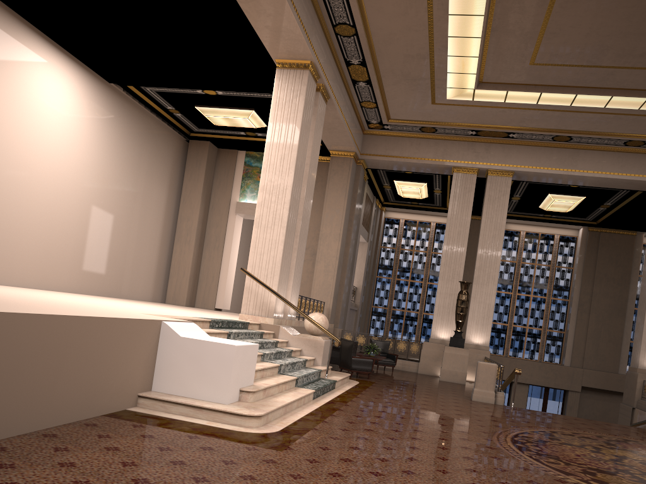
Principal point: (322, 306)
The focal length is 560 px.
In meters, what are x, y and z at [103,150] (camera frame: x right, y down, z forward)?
(-5.59, -3.97, 14.17)

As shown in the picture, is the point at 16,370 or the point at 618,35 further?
the point at 618,35

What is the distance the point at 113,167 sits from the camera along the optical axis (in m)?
14.6

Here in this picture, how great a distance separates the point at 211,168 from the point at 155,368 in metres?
13.2

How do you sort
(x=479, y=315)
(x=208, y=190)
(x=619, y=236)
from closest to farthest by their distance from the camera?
1. (x=479, y=315)
2. (x=208, y=190)
3. (x=619, y=236)

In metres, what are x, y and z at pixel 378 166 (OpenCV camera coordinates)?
(1.79, -4.52, 18.03)

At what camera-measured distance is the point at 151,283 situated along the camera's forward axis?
1730 cm

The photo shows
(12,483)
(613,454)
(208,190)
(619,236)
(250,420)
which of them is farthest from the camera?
(619,236)

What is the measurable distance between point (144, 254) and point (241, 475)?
44.9 ft

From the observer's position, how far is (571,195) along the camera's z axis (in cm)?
1861

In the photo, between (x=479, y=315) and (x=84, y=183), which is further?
(x=479, y=315)

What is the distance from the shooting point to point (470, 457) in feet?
19.5

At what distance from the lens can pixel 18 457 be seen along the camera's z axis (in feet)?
12.6

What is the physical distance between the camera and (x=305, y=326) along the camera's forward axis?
36.9 feet

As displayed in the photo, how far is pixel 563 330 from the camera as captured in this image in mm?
22937

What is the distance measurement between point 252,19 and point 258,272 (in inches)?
183

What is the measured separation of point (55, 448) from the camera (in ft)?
13.7

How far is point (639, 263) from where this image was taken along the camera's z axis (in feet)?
72.0

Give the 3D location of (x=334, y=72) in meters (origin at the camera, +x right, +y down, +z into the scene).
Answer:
(0.25, -5.39, 12.81)

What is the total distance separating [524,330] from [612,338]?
130 inches

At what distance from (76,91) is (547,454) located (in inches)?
491

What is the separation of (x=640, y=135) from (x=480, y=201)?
638cm

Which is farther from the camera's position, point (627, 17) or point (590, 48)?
point (590, 48)
